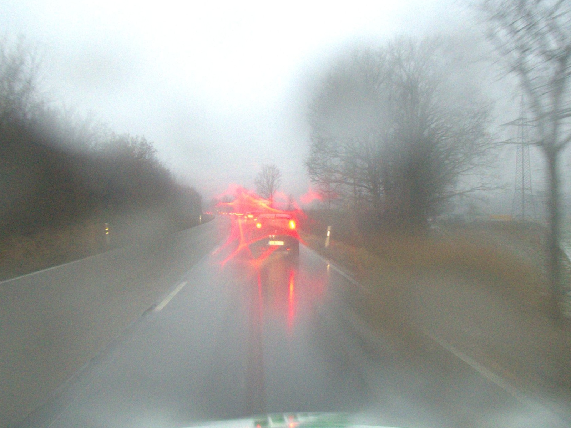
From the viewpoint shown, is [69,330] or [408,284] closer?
[69,330]

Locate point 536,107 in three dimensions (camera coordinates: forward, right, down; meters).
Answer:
(11.87, 5.12, -2.06)

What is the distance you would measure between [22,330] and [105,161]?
34260 millimetres

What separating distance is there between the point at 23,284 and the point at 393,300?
7548 mm

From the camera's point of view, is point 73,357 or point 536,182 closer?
point 73,357

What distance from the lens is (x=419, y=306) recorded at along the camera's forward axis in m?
9.71

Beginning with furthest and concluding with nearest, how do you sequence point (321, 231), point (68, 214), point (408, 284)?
1. point (68, 214)
2. point (321, 231)
3. point (408, 284)

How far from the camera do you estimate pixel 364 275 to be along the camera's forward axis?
14621 millimetres

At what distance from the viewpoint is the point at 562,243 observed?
11433mm

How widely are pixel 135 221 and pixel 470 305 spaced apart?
3891cm

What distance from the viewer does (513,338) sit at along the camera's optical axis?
7238mm

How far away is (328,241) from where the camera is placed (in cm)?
2474

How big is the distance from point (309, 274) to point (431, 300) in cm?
894

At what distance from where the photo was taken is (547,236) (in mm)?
11579

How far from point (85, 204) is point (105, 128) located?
7.10 m

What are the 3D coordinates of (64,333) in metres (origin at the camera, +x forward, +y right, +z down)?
(7.30, -2.83, 1.46)

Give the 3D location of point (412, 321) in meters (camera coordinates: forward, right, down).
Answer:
(8.76, 1.92, 1.55)

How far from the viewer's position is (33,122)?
2880 cm

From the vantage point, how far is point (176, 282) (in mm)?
12516

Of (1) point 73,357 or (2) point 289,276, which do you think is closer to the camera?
(1) point 73,357

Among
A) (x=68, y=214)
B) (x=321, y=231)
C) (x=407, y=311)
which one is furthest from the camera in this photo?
(x=68, y=214)

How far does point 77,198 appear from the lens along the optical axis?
31259 mm

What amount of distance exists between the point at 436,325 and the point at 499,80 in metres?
6.90
